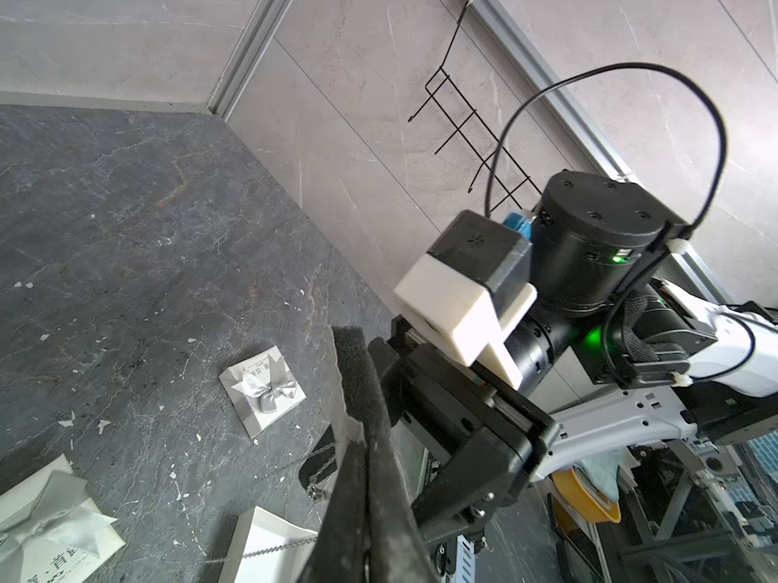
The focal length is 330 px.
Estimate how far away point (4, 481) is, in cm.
22.9
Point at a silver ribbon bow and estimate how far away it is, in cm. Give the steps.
Position in the image: (280, 385)
Opposite edges: (247, 396), (290, 374)
Apparent size = sqrt((290 - 247)^2 + (396 - 374)^2) = 48 px
True size: about 5.8 cm
Depth = focal length * true size / apparent size = 330 * 5.8 / 48 = 39.9 cm
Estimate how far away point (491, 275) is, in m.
0.120
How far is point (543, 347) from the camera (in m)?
0.194
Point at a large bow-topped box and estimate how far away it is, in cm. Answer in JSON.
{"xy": [40, 537], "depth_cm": 20.2}
